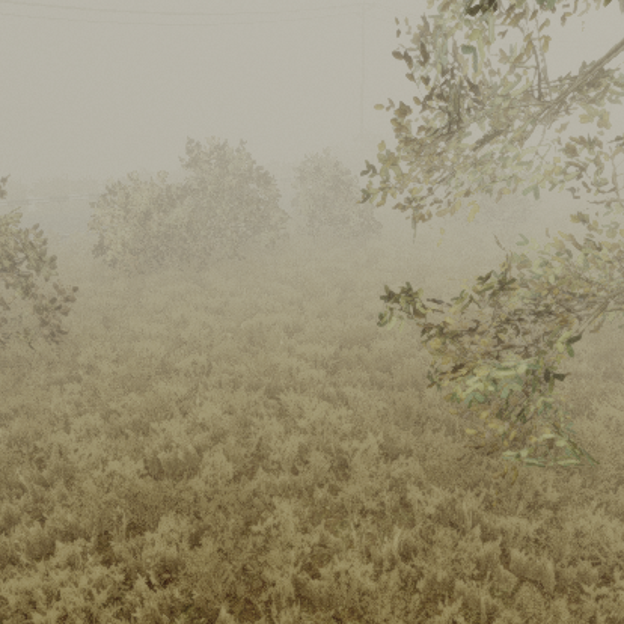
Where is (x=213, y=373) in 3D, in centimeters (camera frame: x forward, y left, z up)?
(801, 169, -106)

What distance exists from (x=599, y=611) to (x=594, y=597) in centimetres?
11

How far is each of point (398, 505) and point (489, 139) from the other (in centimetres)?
433

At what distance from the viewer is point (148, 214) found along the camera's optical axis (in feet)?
45.5

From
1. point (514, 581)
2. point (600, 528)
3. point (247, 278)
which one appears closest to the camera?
point (514, 581)

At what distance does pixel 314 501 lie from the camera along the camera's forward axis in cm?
541

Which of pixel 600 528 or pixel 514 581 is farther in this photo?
pixel 600 528

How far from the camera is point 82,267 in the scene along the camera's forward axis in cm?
1473

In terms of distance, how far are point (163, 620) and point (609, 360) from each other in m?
8.53

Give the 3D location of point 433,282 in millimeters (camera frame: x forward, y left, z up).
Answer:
(12195, -2945, 653)

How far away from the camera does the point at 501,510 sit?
5075 millimetres

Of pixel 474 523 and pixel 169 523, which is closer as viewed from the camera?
pixel 169 523

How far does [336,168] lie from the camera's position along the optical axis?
17664mm

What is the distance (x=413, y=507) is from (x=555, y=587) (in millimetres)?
1436

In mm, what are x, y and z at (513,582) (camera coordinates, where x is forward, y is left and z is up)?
(4226, -1836, -2481)

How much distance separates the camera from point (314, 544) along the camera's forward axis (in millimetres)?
4621

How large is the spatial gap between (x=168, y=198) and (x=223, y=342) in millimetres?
7206

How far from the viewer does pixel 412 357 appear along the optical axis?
8.19 meters

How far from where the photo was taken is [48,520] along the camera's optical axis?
464cm

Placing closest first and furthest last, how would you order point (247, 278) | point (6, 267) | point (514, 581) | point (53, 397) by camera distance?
1. point (514, 581)
2. point (53, 397)
3. point (6, 267)
4. point (247, 278)

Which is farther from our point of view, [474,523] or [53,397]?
[53,397]

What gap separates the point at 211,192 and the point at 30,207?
25.4 meters

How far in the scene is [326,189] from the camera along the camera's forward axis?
17747mm
